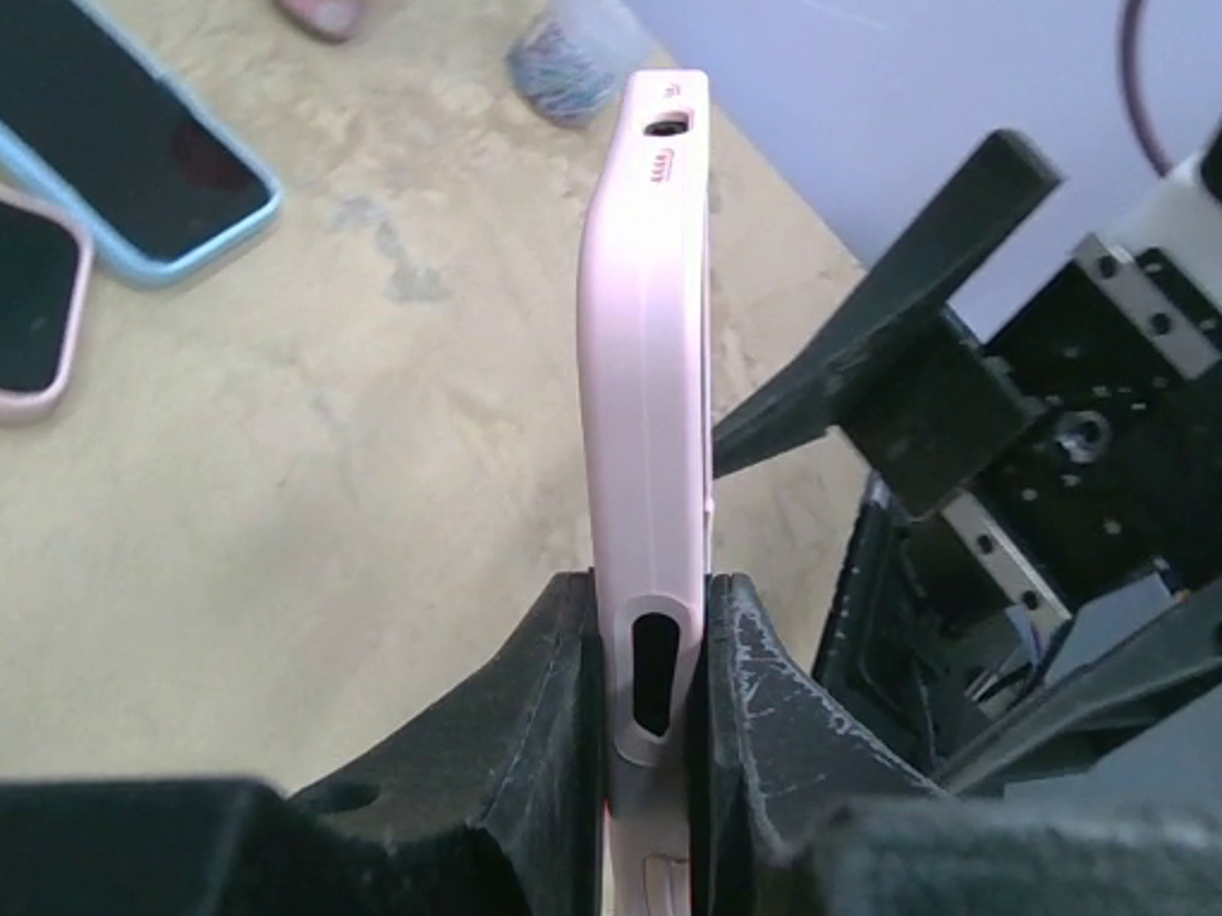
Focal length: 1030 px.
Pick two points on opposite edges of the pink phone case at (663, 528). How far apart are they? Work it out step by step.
Actual size: about 1.3 cm
Edge pixels: (590, 528), (707, 528)
Apparent size = 707 - 590 = 117 px
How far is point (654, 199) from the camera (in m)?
0.107
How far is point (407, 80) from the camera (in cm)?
48.9
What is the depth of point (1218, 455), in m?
0.249
